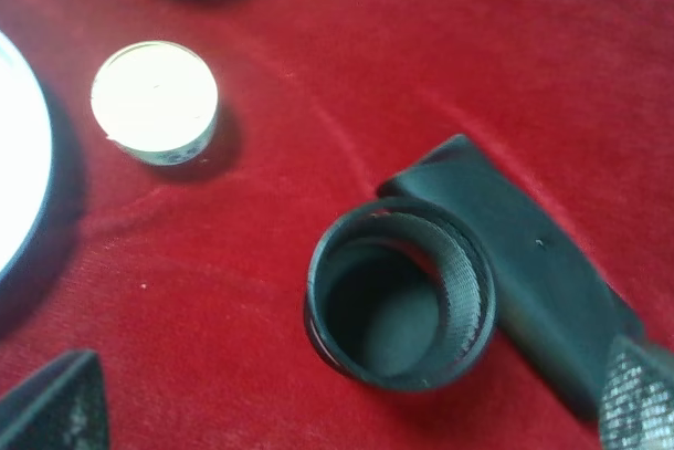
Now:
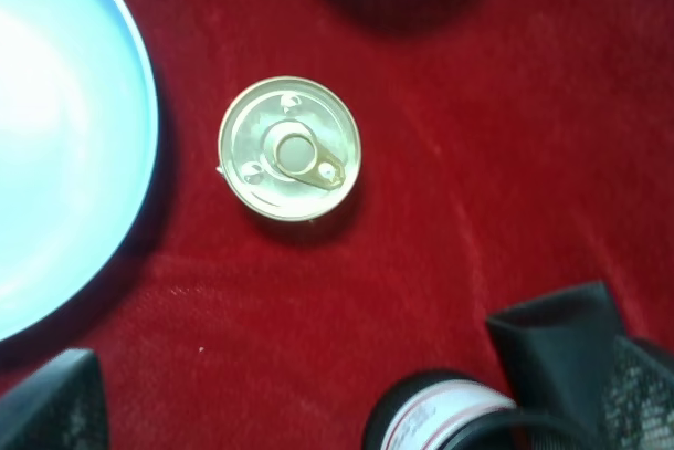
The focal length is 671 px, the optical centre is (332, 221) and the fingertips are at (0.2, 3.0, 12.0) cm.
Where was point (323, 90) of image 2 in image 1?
[172, 47]
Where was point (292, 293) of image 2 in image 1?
[206, 220]
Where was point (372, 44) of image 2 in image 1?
[212, 14]
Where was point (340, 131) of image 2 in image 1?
[193, 71]
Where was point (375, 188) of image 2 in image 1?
[248, 120]
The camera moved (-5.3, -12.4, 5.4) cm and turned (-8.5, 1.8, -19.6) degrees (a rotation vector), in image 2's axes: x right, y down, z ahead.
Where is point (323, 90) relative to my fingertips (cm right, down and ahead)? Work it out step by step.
Same point in image 1: (172, 47)
Lens distortion: small
Corrected for the turn = (172, 47) rotated by (8.5, -1.8, 19.6) degrees = (230, -115)
Disparity in y = -115 - 90 = -205 px
Pixels from centre = -115 - 221 = -336 px
Depth = (focal length * move down - pixels from centre * move ahead) / disparity = (671 * (-12.4) - (-336) * 5.4) / (-205) = (-8320.4 - (-1814.4)) / (-205) = -6506 / (-205) = 31.7 cm
Right of the camera = (x - centre x) * depth / focal length = (323 - 332) * 31.7 / 671 = -0.4 cm
Down from the camera = (y - centre y) * depth / focal length = (90 - 221) * 31.7 / 671 = -6.2 cm
From the fingertips = (right, down, depth) - fingertips = (-0.4, -6.2, 31.7) - (0.2, 3.0, 12.0) = (-0.6, -9.2, 19.7) cm
Between the fingers? no
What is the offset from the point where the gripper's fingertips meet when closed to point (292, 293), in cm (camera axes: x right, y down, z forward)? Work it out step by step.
Same point in image 1: (206, 220)
Lens distortion: small
Corrected for the turn = (206, 220) rotated by (8.5, -1.8, 19.6) degrees = (207, 74)
Disparity in y = 74 - 293 = -219 px
Pixels from centre = 74 - 221 = -147 px
Depth = (focal length * move down - pixels from centre * move ahead) / disparity = (671 * (-12.4) - (-147) * 5.4) / (-219) = (-8320.4 - (-793.8)) / (-219) = -7526.6 / (-219) = 34.4 cm
Right of the camera = (x - centre x) * depth / focal length = (292 - 332) * 34.4 / 671 = -2.1 cm
Down from the camera = (y - centre y) * depth / focal length = (293 - 221) * 34.4 / 671 = 3.7 cm
From the fingertips = (right, down, depth) - fingertips = (-2.1, 3.7, 34.4) - (0.2, 3.0, 12.0) = (-2.3, 0.7, 22.4) cm
Between the fingers? no
